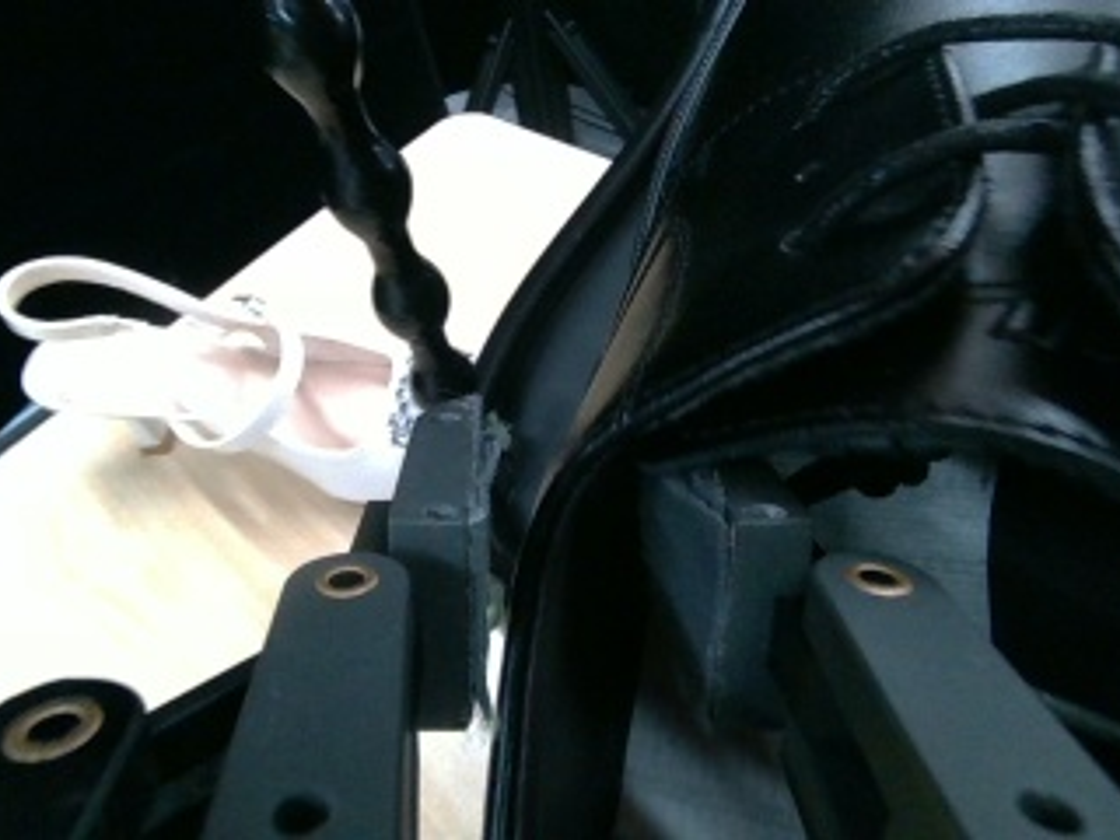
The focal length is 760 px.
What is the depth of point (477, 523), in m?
0.082
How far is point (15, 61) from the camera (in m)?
0.813
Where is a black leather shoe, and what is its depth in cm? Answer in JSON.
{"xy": [992, 260], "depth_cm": 7.6}
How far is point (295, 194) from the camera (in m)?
1.131
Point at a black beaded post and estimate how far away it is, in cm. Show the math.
Pixel: (369, 194)
Edge pixels: (329, 209), (412, 182)
Size in the image = √((412 − 329)² + (209 − 182)²) = 87 px
Physical size ≈ 1.5 cm
Distance = focal length × physical size / size in the image = 760 × 1.5 / 87 = 13.1 cm
